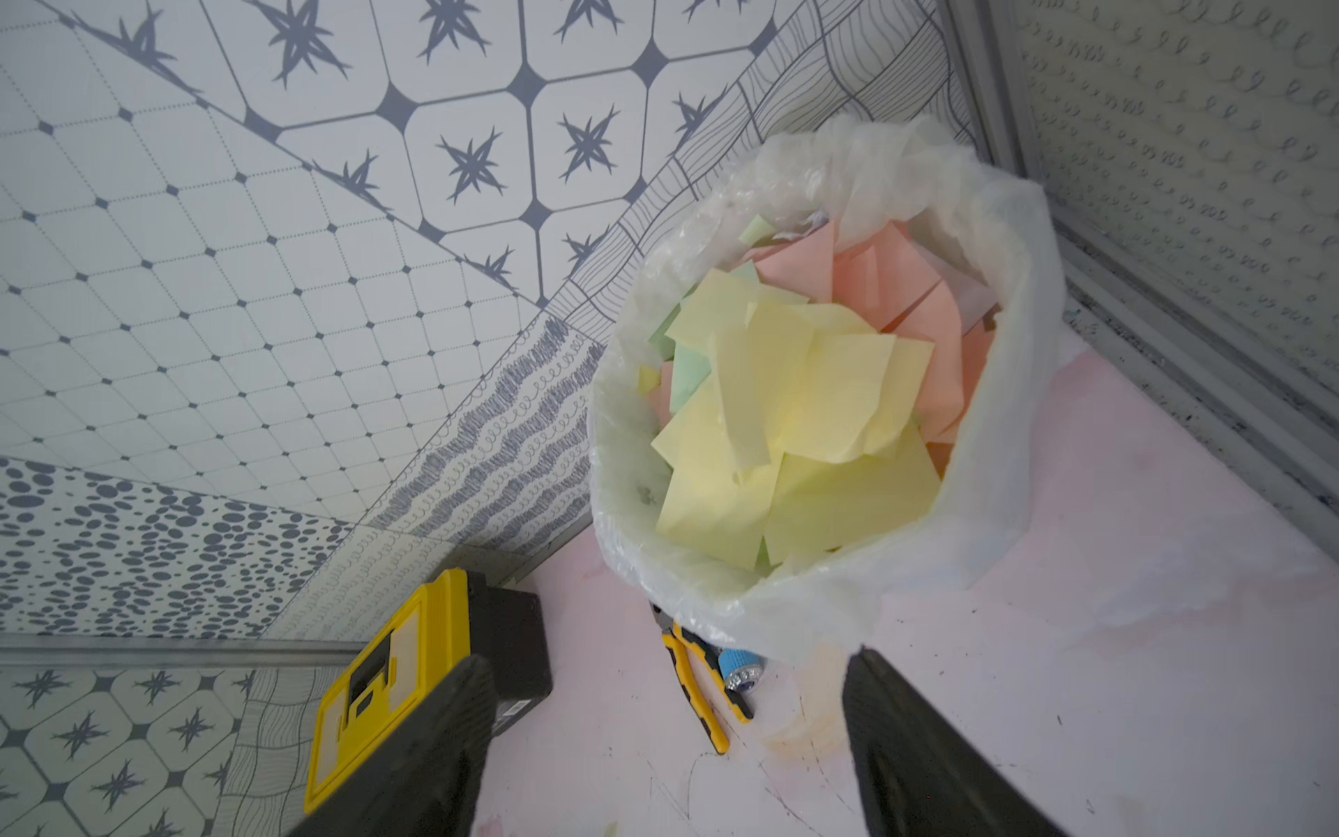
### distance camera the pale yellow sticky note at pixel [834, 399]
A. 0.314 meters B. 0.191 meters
B.

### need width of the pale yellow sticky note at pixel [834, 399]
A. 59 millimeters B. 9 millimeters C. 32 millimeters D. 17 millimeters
C.

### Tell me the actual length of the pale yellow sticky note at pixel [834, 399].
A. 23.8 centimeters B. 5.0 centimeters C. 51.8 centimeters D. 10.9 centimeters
B.

